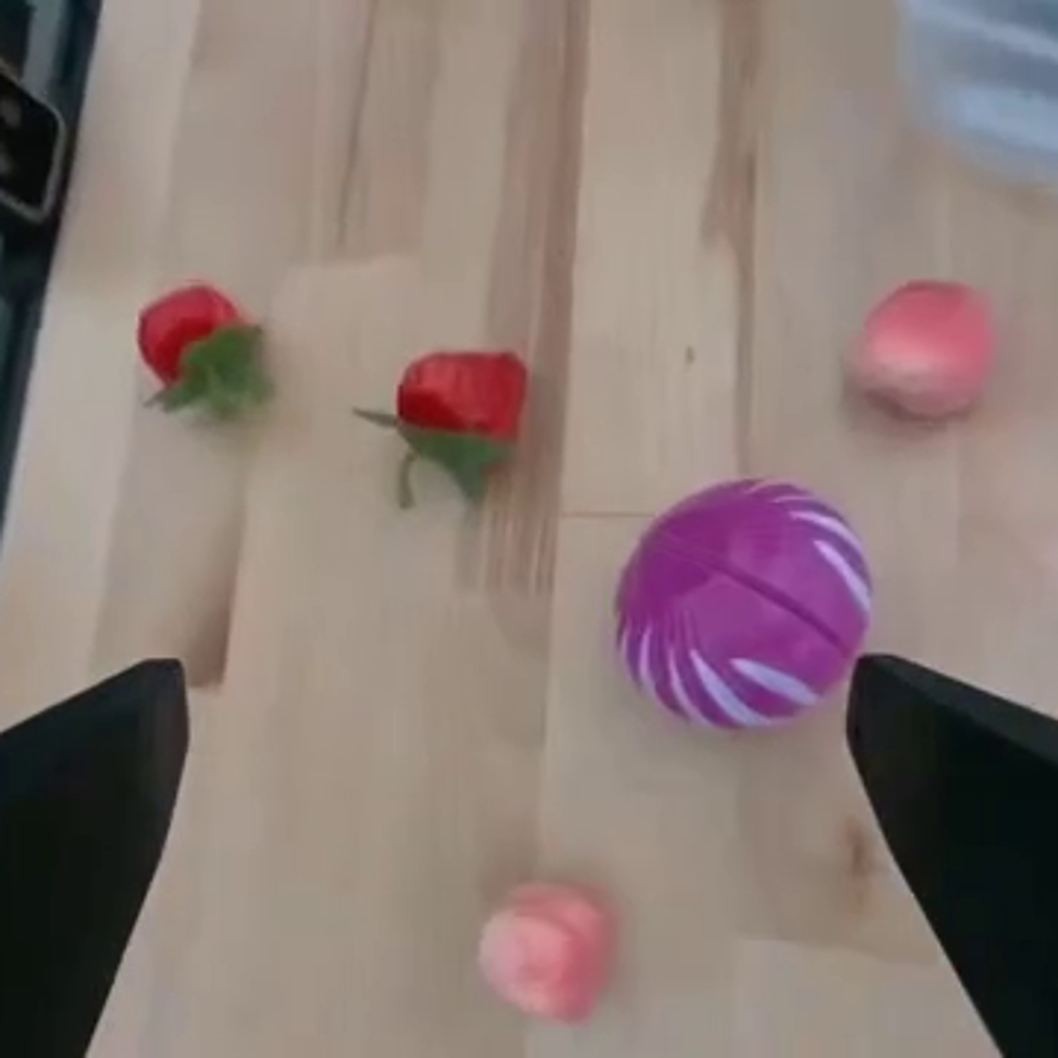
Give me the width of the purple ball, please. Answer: Approximately 1.9 in.
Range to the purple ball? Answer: Approximately 7.1 in.
